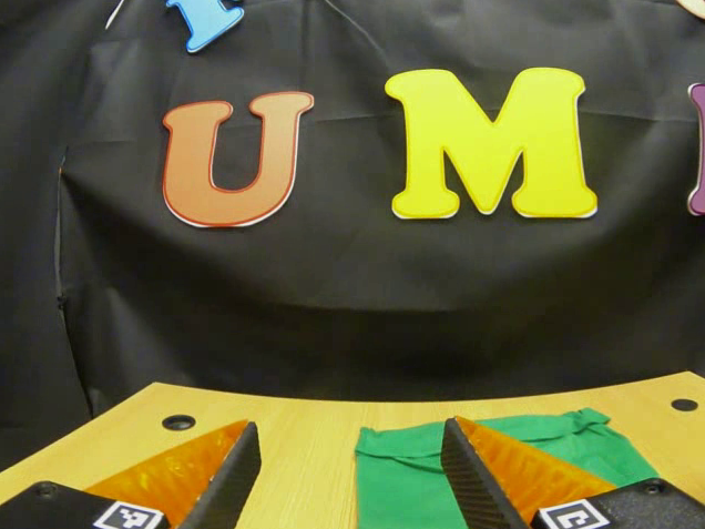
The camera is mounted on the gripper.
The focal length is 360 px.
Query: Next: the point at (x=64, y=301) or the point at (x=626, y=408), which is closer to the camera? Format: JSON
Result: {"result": "point at (x=626, y=408)"}
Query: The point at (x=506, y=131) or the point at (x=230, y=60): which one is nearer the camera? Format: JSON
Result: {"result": "point at (x=506, y=131)"}
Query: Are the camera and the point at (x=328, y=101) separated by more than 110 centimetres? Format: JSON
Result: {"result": false}
